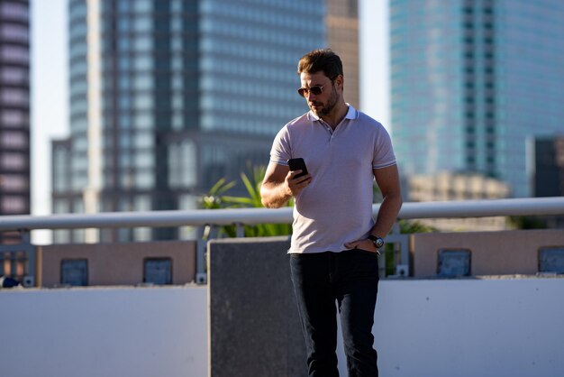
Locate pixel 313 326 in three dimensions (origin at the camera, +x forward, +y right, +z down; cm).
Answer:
(435, 13, 57)

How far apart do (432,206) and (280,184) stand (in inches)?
58.3

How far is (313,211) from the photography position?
4.31m

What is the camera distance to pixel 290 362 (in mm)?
5312

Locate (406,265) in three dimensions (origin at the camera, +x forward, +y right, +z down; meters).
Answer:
(5.78, 0.69, 0.42)

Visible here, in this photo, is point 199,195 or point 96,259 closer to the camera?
point 96,259

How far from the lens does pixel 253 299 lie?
5.35 metres

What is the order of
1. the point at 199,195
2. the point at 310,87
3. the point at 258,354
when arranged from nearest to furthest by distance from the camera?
the point at 310,87, the point at 258,354, the point at 199,195

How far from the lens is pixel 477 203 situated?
18.6 ft

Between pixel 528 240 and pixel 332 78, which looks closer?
pixel 332 78

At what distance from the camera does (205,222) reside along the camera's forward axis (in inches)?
235

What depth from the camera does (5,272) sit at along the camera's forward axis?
638 cm

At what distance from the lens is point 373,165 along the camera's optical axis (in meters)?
4.41

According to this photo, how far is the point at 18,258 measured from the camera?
20.8ft

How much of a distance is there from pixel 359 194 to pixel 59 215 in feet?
8.47

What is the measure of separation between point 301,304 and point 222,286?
110 centimetres

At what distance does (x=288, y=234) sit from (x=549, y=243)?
1806 mm

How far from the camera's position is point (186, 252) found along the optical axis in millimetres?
6133

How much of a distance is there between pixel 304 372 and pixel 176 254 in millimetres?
1257

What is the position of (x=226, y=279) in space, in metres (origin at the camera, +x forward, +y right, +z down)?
(5.39, -0.28, 0.46)

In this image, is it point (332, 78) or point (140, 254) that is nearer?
point (332, 78)

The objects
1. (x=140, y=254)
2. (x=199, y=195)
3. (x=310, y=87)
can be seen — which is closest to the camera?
(x=310, y=87)

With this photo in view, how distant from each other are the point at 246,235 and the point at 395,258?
1473 millimetres
